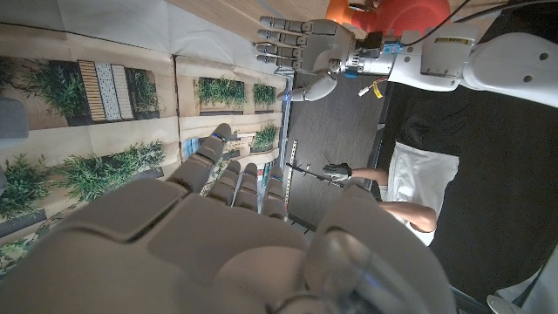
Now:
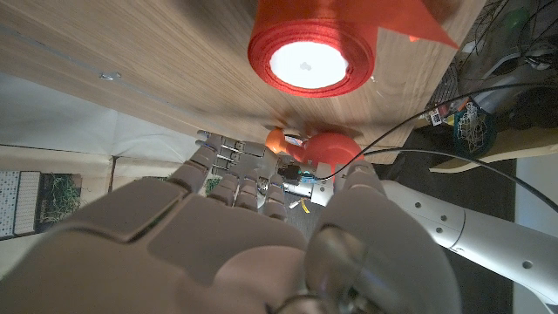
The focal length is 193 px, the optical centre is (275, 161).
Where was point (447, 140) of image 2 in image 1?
out of view
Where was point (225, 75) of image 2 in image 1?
out of view
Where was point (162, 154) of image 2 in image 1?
[212, 54]
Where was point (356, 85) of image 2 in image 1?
out of view
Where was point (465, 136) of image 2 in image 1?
out of view
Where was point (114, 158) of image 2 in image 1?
[173, 56]
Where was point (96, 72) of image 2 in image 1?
out of view
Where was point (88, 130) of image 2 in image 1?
[147, 24]
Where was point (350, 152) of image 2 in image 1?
[435, 9]
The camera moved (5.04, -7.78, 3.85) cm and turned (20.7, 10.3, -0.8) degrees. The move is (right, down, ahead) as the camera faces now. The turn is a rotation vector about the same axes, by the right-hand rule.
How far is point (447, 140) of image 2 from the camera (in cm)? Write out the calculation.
Match in image 1: out of view, so can't triangulate
Estimated depth ≈ 163.6 cm
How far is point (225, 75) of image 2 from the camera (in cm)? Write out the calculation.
Match in image 1: out of view, so can't triangulate
Estimated depth ≈ 26.2 cm
